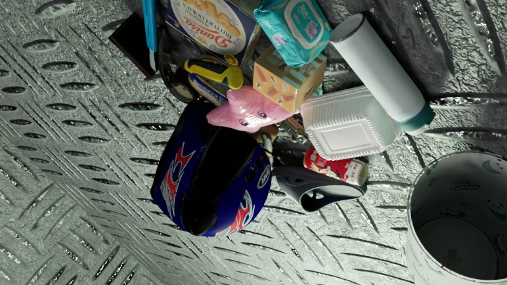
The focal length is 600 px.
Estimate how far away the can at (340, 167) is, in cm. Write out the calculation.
Edge pixels: (304, 155), (368, 176)
Actual size ~ 14.4 cm
Apparent size = sqrt((368 - 304)**2 + (176 - 155)**2) = 67 px
Distance from the camera = focal length * actual size / apparent size = 600 * 14.4 / 67 = 129.0 cm
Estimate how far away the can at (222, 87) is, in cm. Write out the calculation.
Edge pixels: (188, 80), (249, 80)
Actual size ~ 12.6 cm
Apparent size = 249 - 188 = 61 px
Distance from the camera = focal length * actual size / apparent size = 600 * 12.6 / 61 = 123.9 cm
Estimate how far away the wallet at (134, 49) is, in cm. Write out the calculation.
Edge pixels: (114, 30), (155, 73)
Actual size ~ 12.8 cm
Apparent size = sqrt((155 - 114)**2 + (73 - 30)**2) = 59 px
Distance from the camera = focal length * actual size / apparent size = 600 * 12.8 / 59 = 130.2 cm
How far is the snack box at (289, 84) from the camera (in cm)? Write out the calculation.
Edge pixels: (252, 79), (323, 79)
Actual size ~ 12.6 cm
Apparent size = 323 - 252 = 71 px
Distance from the camera = focal length * actual size / apparent size = 600 * 12.6 / 71 = 106.5 cm
